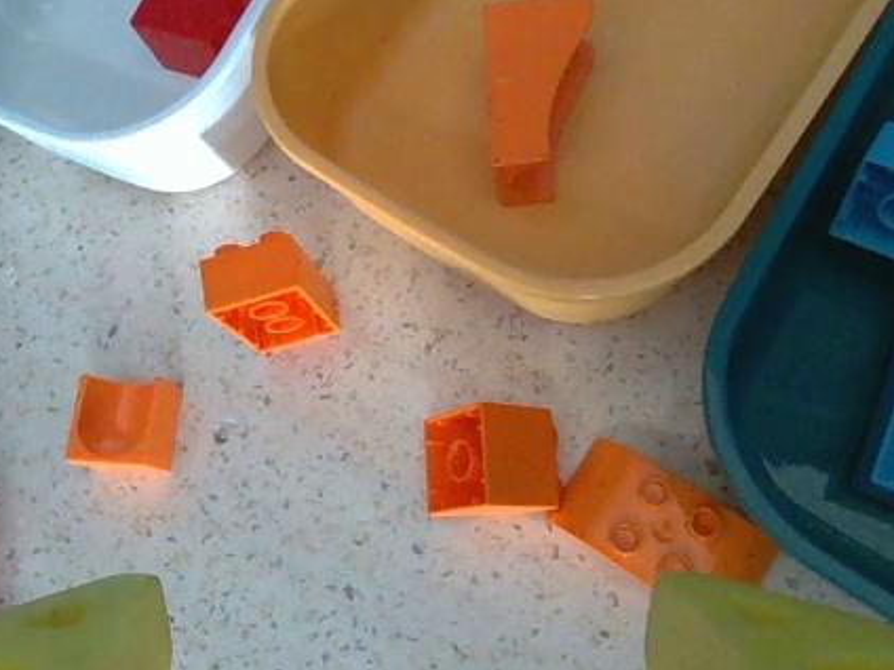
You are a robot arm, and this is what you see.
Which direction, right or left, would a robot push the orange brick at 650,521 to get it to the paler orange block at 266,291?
Left
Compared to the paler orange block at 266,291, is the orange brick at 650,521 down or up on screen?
Down
